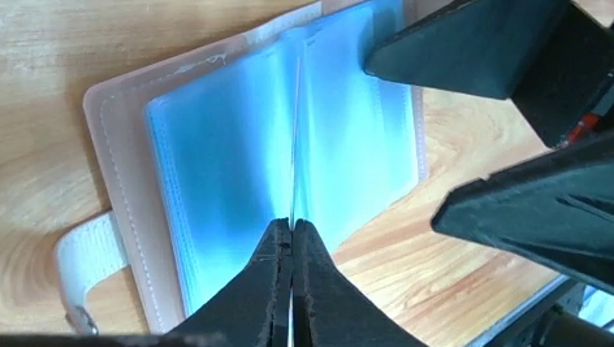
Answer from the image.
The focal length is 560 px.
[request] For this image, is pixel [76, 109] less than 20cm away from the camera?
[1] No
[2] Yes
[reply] 2
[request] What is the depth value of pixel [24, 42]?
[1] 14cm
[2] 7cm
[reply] 1
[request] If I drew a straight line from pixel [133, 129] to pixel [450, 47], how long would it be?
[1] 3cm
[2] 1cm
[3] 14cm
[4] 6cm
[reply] 3
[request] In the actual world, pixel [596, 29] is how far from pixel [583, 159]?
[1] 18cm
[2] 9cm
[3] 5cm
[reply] 2
